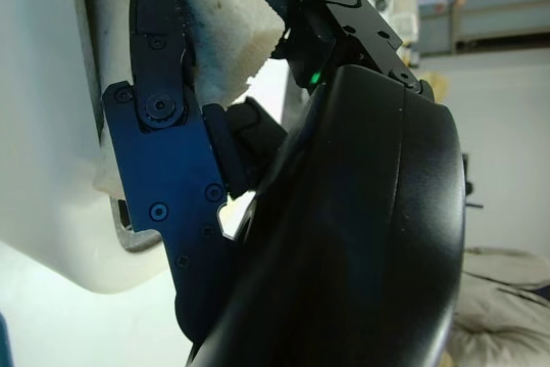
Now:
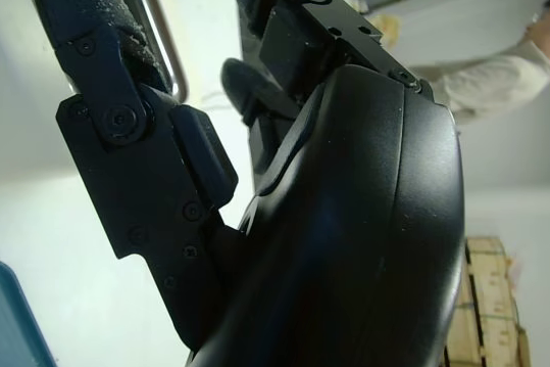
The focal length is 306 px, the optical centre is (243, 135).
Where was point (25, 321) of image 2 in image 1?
out of view
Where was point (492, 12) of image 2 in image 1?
[544, 89]
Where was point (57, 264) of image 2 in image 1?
[50, 310]
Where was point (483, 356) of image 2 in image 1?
out of view
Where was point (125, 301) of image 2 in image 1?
[108, 351]
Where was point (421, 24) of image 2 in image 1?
[468, 83]
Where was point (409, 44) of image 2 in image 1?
[450, 100]
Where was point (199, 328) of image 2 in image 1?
on the gripper
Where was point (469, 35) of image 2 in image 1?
[515, 106]
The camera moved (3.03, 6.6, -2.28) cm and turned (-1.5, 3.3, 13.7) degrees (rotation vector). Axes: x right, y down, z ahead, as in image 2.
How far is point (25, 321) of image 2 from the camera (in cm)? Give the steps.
Match in image 1: out of view, so can't triangulate
Estimated depth ≈ 25.9 cm
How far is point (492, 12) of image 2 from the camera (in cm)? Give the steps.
Match in image 1: (544, 89)
Lens distortion: too large to triangulate
Estimated depth ≈ 342.4 cm
